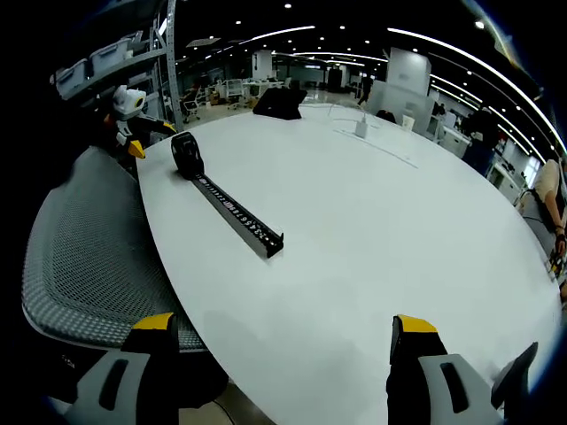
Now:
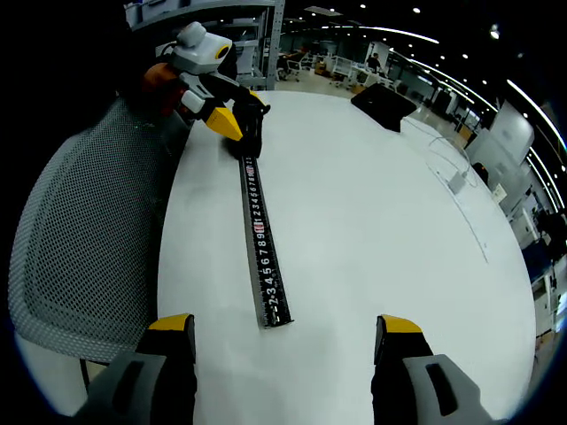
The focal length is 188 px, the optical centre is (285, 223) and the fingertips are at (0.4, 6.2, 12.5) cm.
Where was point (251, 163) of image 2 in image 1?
[201, 177]
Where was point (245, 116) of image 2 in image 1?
[183, 143]
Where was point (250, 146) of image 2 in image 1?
[195, 166]
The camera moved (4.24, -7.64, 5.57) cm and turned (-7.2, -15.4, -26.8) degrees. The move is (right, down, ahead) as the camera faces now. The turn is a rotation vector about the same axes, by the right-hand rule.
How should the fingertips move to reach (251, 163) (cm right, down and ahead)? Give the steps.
Match in image 1: (201, 177)
Lens distortion: too large to triangulate
Depth: about 25.8 cm
Right of the camera: about -4.9 cm
Down from the camera: about -8.8 cm
Offset = (right, down, depth) - fingertips = (-4.9, -8.8, 25.8) - (0.4, 6.2, 12.5) = (-5.3, -15.0, 13.3) cm
Between the fingers? no
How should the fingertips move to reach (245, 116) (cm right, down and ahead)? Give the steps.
Match in image 1: (183, 143)
Lens distortion: too large to triangulate
Depth: about 24.2 cm
Right of the camera: about -5.9 cm
Down from the camera: about -16.0 cm
Offset = (right, down, depth) - fingertips = (-5.9, -16.0, 24.2) - (0.4, 6.2, 12.5) = (-6.3, -22.2, 11.7) cm
Between the fingers? no
